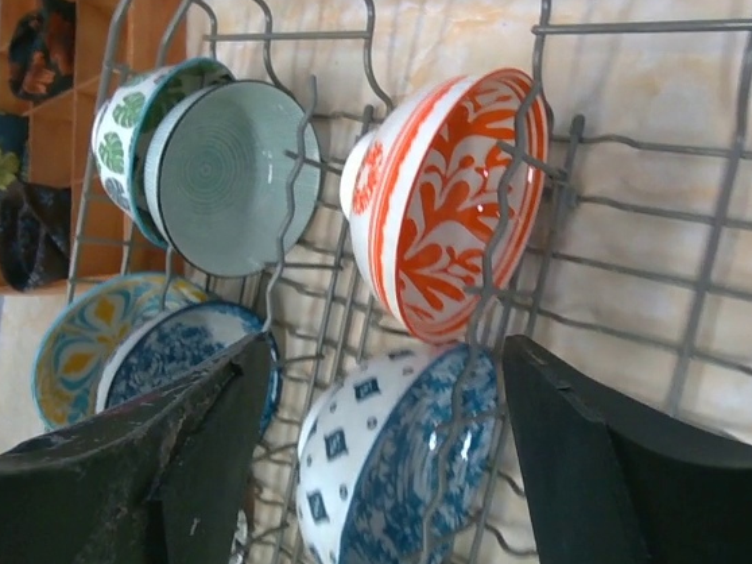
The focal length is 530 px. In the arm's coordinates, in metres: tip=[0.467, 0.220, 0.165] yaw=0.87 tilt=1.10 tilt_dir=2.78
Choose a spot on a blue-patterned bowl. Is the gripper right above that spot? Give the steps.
Blue-patterned bowl: at (74, 350)
Where the gripper would land: (543, 337)
Error right in the picture: about -0.289 m
Error up in the picture: about -0.011 m
Picture right, in the arm's axes = (cos(yaw), sin(yaw)) = (cos(0.87), sin(0.87)) = (0.645, 0.764)
Picture up, in the arm's axes = (-sin(yaw), cos(yaw)) = (-0.764, 0.645)
Move = error right * picture right + error up * picture up = -0.289 * (0.645, 0.764) + (-0.011) * (-0.764, 0.645) = (-0.178, -0.228) m
Goal = tip + move = (0.467, 0.220) + (-0.178, -0.228) = (0.289, -0.008) m
Distance to move = sqrt((-0.178)^2 + (-0.228)^2) = 0.289 m
Lined up (within 0.02 m)? 0.289 >= 0.02, so no
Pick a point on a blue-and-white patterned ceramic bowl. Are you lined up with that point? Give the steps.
Blue-and-white patterned ceramic bowl: at (344, 468)
Where the gripper would land: (543, 337)
Error right in the picture: about -0.034 m
Error up in the picture: about -0.045 m
Picture right, in the arm's axes = (cos(yaw), sin(yaw)) = (cos(0.87), sin(0.87)) = (0.645, 0.764)
Picture up, in the arm's axes = (-sin(yaw), cos(yaw)) = (-0.764, 0.645)
Move = error right * picture right + error up * picture up = -0.034 * (0.645, 0.764) + (-0.045) * (-0.764, 0.645) = (0.012, -0.055) m
Goal = tip + move = (0.467, 0.220) + (0.012, -0.055) = (0.479, 0.165) m
Distance to move = sqrt(0.012^2 + (-0.055)^2) = 0.056 m
Lined up (within 0.02 m)? 0.056 >= 0.02, so no
